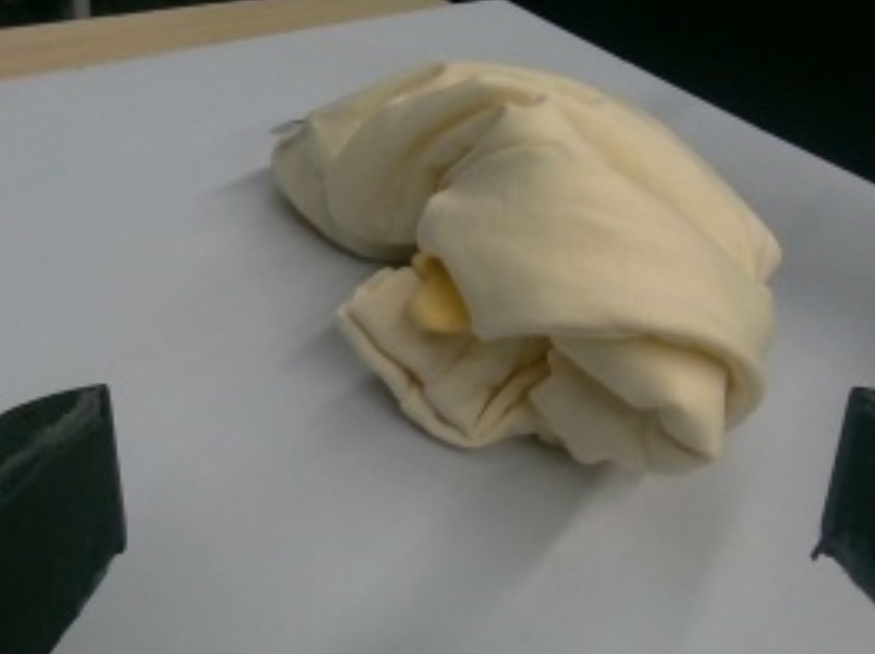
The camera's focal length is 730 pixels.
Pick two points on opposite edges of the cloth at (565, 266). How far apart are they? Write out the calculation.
Actual size: about 17.0 cm
Edge pixels: (326, 235), (770, 293)
Size in pixels = sqrt((770 - 326)^2 + (293 - 235)^2) = 448 px
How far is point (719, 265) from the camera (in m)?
0.20
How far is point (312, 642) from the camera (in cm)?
18.7
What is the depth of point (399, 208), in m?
0.27
